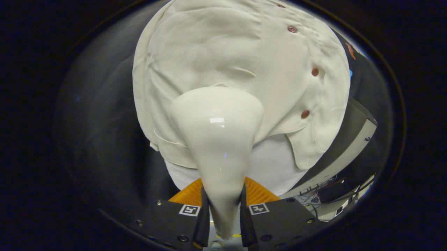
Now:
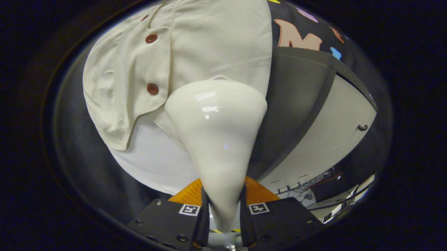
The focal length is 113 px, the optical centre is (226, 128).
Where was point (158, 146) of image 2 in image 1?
[280, 151]
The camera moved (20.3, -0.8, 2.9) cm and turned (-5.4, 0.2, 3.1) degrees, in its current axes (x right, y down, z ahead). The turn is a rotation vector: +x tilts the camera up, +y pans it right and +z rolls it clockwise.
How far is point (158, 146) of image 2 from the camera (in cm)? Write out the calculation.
Match in image 1: (280, 151)
Lens distortion: too large to triangulate
Depth: about 15.3 cm
